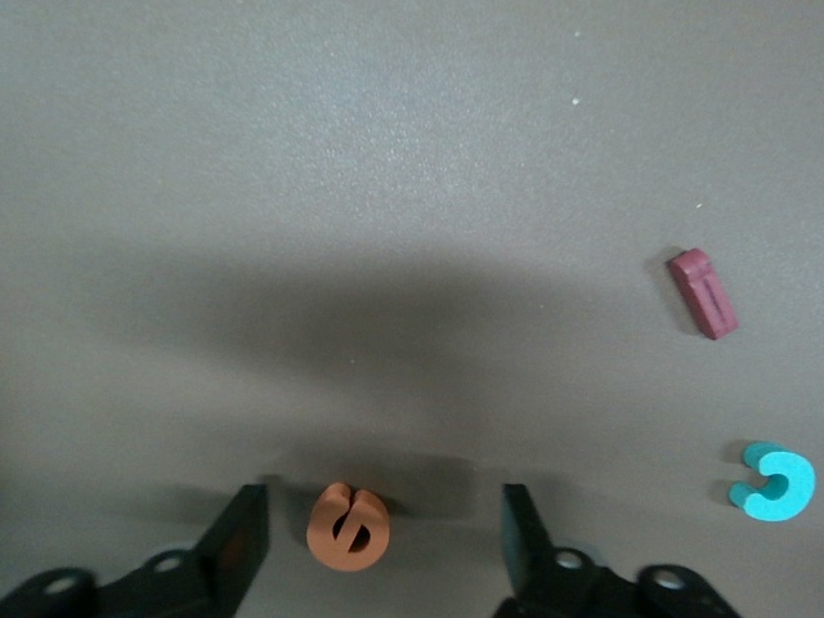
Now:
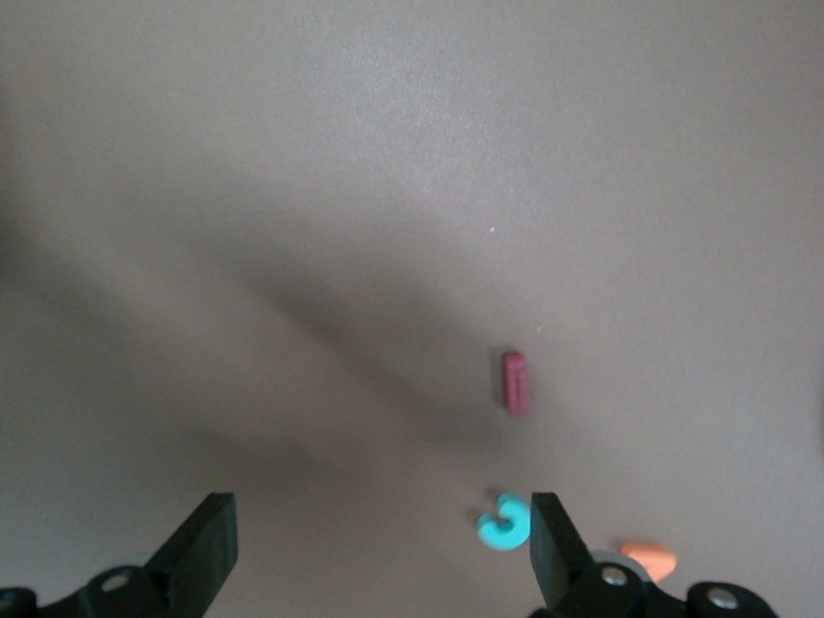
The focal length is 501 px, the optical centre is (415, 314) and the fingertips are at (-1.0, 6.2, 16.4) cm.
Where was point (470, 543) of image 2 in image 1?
[740, 528]
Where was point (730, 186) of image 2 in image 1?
out of view
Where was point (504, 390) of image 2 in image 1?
[692, 307]
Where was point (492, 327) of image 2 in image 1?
[635, 233]
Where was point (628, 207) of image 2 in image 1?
out of view
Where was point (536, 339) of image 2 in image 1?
[702, 220]
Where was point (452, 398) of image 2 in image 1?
[624, 352]
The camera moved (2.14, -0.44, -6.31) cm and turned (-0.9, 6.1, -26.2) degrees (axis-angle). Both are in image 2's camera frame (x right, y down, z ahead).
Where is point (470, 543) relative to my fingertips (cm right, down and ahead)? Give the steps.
Match in image 1: (740, 528)
Lens distortion: small
With the camera's turn undone = (740, 528) rotated by (0.9, -6.1, 26.2) degrees = (553, 612)
Parallax in x = 553 - 470 = 83 px
Pixels from centre = 553 - 415 = 138 px
Depth = (focal length × move right - pixels from centre × move ahead) / parallax = (501 × 2.14 - 138 × (-6.31)) / 83 = (1072.14 - (-870.78)) / 83 = 1942.92 / 83 = 23.4 cm
Right of the camera = (x - centre x) × depth / focal length = (470 - 415) × 23.4 / 501 = 2.6 cm
Down from the camera = (y - centre y) × depth / focal length = (543 - 314) × 23.4 / 501 = 10.7 cm
Offset = (right, down, depth) - fingertips = (2.6, 10.7, 23.4) - (-1.0, 6.2, 16.4) = (3.6, 4.5, 7.0) cm
Between the fingers? no
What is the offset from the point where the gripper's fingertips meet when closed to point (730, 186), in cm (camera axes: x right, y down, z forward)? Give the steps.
Match in image 1: out of view, so can't triangulate
Estimated depth ≈ 20.8 cm
Right of the camera = (x - centre x) × depth / focal length = (730 - 415) × 20.8 / 501 = 13.1 cm
Down from the camera = (y - centre y) × depth / focal length = (186 - 314) × 20.8 / 501 = -5.3 cm
Offset = (right, down, depth) - fingertips = (13.1, -5.3, 20.8) - (-1.0, 6.2, 16.4) = (14.1, -11.5, 4.4) cm
Between the fingers? no
